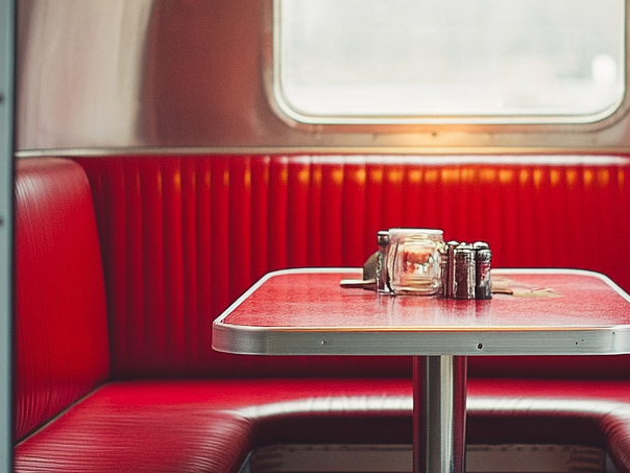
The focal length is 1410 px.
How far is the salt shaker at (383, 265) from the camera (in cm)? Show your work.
Endpoints: (383, 230), (382, 292)
Physical size ~ 15.1 cm
Apparent size = sqrt((383 - 382)**2 + (292 - 230)**2) = 62 px
Distance = focal length * physical size / apparent size = 1410 * 15.1 / 62 = 343.4 cm
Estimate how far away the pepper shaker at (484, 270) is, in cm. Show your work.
Endpoints: (482, 241), (484, 299)
Physical size ~ 13.7 cm
Apparent size = sqrt((484 - 482)**2 + (299 - 241)**2) = 58 px
Distance = focal length * physical size / apparent size = 1410 * 13.7 / 58 = 333.1 cm
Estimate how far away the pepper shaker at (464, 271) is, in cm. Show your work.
Endpoints: (465, 242), (463, 299)
Physical size ~ 13.4 cm
Apparent size = sqrt((465 - 463)**2 + (299 - 242)**2) = 57 px
Distance = focal length * physical size / apparent size = 1410 * 13.4 / 57 = 331.5 cm
